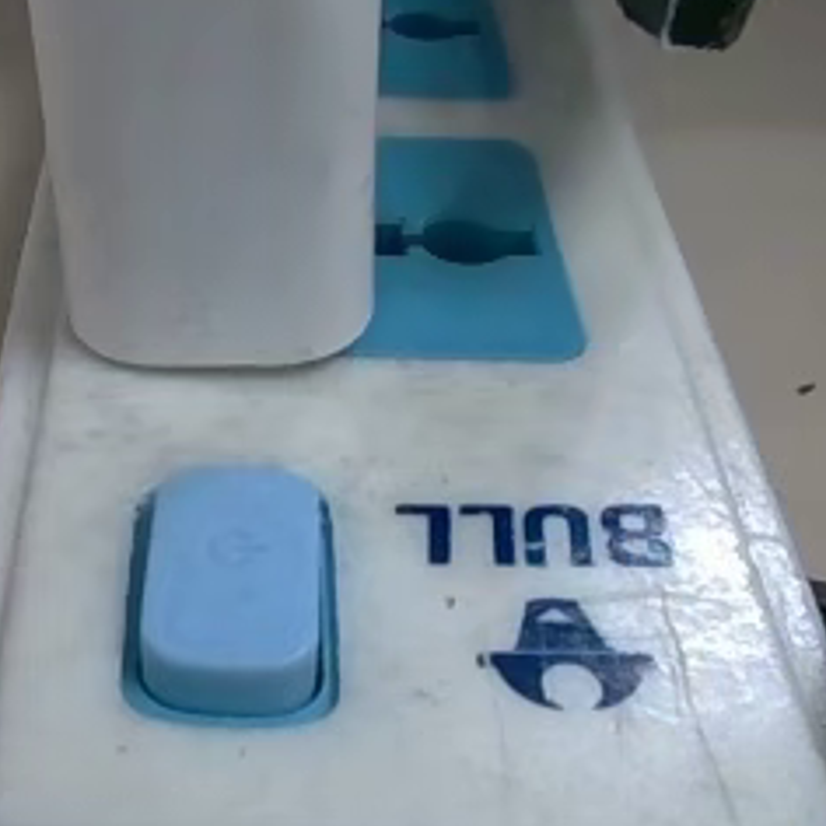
[request] Teleop here, how wide is the blue switch so I can set the jaws?
[reply] 1.2 centimetres.
[request] Find the distance between the power strip and the camera.
Options: 35.3 centimetres | 8.4 centimetres | 13.6 centimetres | 21.9 centimetres
[reply] 8.4 centimetres
[request] From the camera, how far is the blue switch?
Options: 8.4 centimetres | 3.9 centimetres | 1.8 centimetres | 18.3 centimetres
[reply] 8.4 centimetres
